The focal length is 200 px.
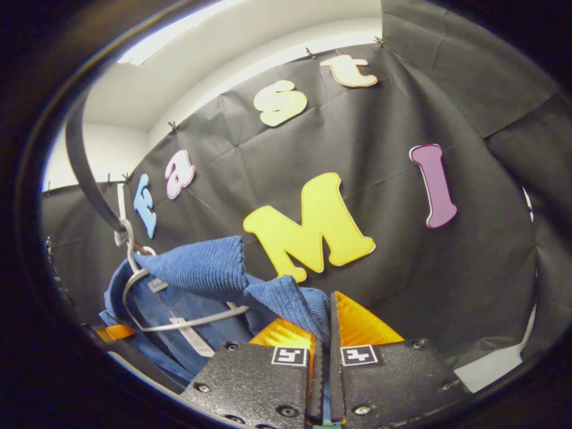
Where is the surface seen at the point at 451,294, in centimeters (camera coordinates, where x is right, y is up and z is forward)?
(58.1, -33.8, 43.4)

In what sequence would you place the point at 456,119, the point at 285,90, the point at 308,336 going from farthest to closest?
the point at 285,90 > the point at 456,119 > the point at 308,336

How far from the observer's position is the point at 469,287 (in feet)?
1.335

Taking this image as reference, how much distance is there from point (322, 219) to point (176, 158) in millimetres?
757

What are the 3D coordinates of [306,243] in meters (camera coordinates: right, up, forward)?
(0.059, -0.098, 0.550)

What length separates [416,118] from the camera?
46.2 cm

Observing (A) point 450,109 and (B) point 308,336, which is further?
(A) point 450,109

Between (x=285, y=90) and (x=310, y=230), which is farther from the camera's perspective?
(x=285, y=90)

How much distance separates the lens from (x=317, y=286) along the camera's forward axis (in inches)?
21.60

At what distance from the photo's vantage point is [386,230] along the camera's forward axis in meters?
0.492

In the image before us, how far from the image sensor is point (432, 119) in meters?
0.442

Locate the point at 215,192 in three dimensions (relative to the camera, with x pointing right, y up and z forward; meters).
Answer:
(-0.268, 0.095, 0.684)

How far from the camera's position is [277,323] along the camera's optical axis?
0.311ft

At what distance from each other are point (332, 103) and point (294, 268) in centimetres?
65.2

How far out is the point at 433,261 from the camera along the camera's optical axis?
460 millimetres

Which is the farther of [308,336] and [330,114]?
[330,114]

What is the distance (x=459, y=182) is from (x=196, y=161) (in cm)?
101.5

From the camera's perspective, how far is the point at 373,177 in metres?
0.507

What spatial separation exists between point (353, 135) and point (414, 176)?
0.790 feet

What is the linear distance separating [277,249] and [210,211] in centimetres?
31.0

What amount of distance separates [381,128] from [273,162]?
0.380 meters

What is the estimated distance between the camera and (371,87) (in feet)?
1.662

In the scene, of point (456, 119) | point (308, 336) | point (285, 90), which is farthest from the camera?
point (285, 90)
